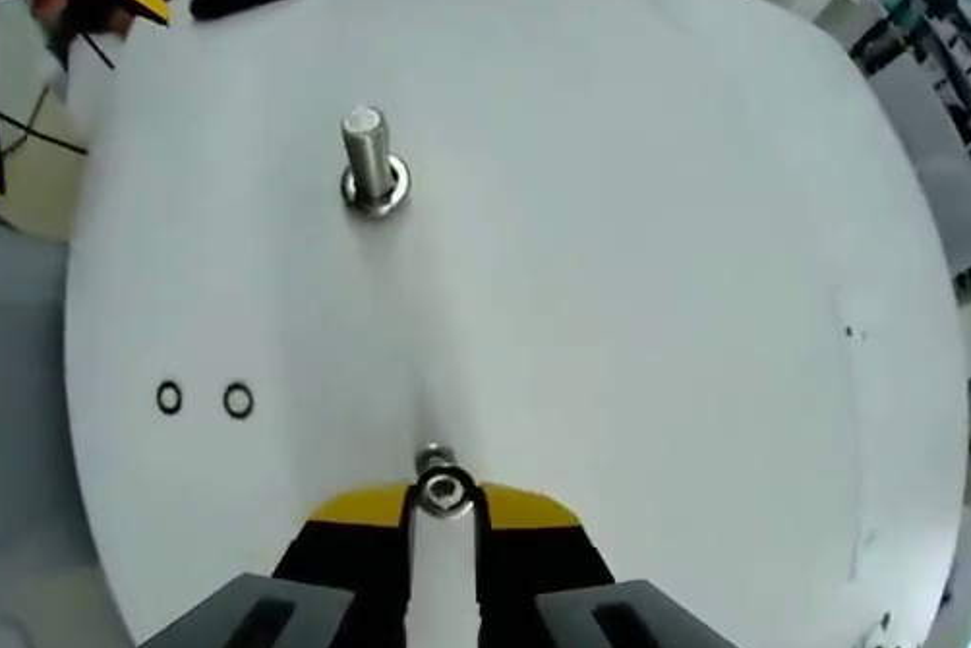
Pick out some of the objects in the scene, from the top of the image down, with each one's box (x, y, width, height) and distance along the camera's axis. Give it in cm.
1. silver metal bolt: [340, 106, 70, 113]; 19.1 cm
2. silver metal bolt: [416, 443, 58, 75]; 12.6 cm

